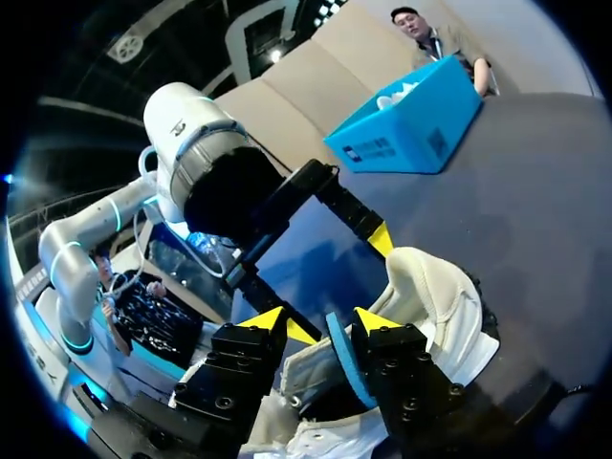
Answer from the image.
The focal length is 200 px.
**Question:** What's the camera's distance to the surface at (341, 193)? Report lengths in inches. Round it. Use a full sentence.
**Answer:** In this image, the depth of the surface at (341, 193) is roughly 6 in.

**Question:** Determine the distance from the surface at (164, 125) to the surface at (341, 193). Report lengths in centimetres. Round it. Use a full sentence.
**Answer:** From the surface at (164, 125) to the surface at (341, 193) it is 21 cm.

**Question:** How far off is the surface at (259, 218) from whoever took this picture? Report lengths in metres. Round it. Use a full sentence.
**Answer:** The surface at (259, 218) appears at a camera distance of 0.15 m.

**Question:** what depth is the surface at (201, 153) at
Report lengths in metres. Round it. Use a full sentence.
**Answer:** The surface at (201, 153) has a depth from the camera of 0.09 m.

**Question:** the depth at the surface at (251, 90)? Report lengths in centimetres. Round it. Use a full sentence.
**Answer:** Measured from the camera, the surface at (251, 90) is 163 cm away.

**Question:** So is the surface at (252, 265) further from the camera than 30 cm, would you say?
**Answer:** no

